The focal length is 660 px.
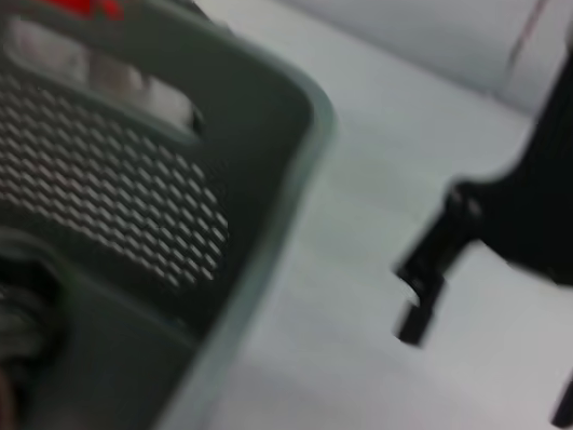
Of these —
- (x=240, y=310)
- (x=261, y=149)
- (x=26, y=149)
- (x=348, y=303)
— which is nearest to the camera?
(x=240, y=310)

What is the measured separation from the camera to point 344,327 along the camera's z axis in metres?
0.450

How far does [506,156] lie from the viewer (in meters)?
0.676

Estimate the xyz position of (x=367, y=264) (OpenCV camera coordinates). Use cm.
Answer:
(6.2, 3.8, 50.2)

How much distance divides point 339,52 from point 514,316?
369 mm

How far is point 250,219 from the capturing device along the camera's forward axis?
339 mm

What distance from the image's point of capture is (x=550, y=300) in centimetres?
53.1

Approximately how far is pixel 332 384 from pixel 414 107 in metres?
0.375

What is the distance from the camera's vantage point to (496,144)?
0.687 meters

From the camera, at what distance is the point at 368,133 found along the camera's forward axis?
2.086 feet

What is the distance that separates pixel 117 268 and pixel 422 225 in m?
0.267

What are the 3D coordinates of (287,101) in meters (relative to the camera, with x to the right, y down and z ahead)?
(0.000, -0.051, 0.292)

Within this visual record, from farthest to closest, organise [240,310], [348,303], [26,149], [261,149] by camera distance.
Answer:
1. [348,303]
2. [26,149]
3. [261,149]
4. [240,310]

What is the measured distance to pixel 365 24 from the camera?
2.573 ft

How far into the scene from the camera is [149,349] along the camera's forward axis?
15.44 inches

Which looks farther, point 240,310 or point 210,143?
point 210,143

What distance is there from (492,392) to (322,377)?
0.398 ft

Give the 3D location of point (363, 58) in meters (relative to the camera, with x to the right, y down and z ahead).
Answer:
(0.087, -0.177, 0.746)

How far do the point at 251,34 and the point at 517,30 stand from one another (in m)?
0.289

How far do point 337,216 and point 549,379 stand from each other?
7.72 inches

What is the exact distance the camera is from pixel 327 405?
0.401 meters

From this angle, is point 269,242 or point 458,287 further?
point 458,287
